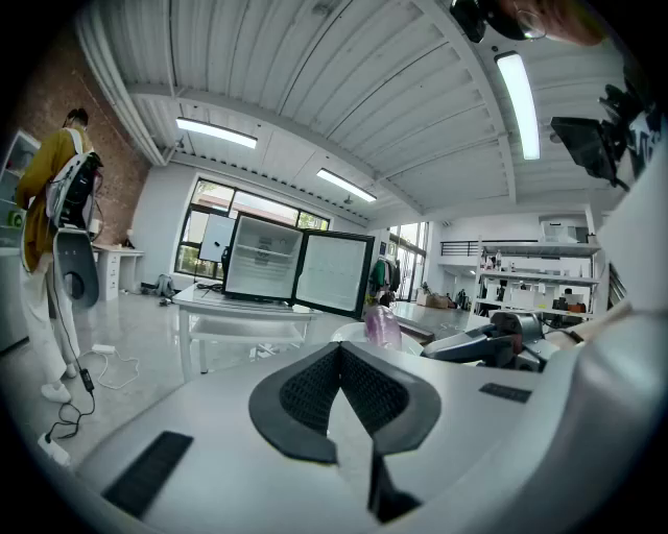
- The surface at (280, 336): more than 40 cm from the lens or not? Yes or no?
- yes
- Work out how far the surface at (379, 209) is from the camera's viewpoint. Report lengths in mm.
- roughly 3879 mm
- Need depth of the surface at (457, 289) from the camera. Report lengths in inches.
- roughly 168.9 in
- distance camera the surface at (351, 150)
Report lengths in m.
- roughly 2.115 m
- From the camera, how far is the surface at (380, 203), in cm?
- roughly 358.5 cm
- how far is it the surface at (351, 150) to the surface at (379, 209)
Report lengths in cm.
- roughly 200.0 cm
